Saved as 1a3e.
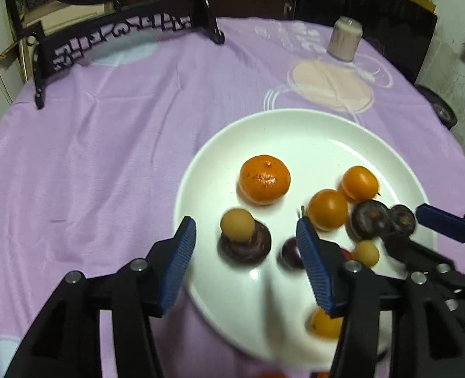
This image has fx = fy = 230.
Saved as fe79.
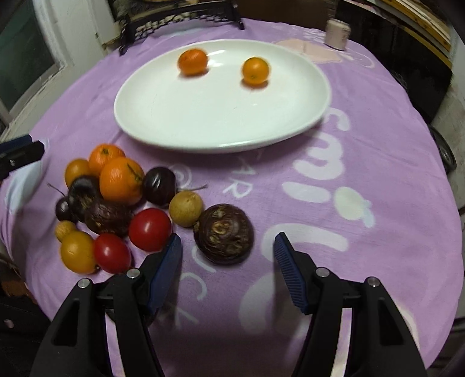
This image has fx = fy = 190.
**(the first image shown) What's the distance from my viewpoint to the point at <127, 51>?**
37.4 centimetres.

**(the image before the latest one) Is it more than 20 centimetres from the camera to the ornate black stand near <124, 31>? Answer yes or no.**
Yes.

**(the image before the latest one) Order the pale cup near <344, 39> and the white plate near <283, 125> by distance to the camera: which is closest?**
The white plate.

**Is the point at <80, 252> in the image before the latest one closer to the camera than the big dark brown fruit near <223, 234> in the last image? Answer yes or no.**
No.

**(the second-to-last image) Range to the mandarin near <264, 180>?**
18.8 centimetres.

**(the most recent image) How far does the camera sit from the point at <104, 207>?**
10.9 centimetres.

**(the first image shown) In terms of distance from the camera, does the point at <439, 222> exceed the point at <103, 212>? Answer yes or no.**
No.

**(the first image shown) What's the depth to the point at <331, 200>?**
18.2 centimetres.

